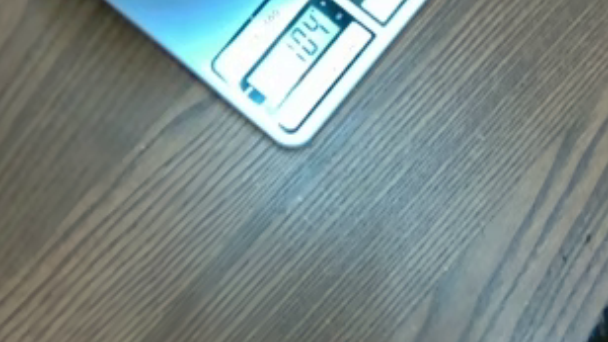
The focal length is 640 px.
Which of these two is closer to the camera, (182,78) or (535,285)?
(535,285)

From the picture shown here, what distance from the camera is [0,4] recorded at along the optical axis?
0.353 meters

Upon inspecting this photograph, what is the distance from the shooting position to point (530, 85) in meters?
0.334

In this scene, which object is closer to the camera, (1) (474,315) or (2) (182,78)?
(1) (474,315)

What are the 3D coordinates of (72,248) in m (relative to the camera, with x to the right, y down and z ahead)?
(-0.121, 0.040, 0.334)

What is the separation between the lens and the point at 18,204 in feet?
1.108

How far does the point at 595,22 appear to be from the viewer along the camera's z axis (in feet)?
1.107

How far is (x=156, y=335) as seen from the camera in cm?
32.6

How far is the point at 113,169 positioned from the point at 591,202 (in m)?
0.245

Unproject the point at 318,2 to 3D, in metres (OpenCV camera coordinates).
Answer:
(0.007, -0.086, 0.325)

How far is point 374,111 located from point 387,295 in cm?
9.3

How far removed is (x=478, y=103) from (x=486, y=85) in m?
0.010

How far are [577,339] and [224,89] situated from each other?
8.27 inches

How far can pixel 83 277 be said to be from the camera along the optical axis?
13.06 inches

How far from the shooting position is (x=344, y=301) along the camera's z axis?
32.5cm

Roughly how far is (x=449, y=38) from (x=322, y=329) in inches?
6.45

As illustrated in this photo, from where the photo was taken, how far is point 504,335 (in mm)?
319

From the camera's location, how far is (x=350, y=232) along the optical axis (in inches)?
12.94

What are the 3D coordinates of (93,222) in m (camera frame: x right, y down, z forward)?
(-0.110, 0.027, 0.335)

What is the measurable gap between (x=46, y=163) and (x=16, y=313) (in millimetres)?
79
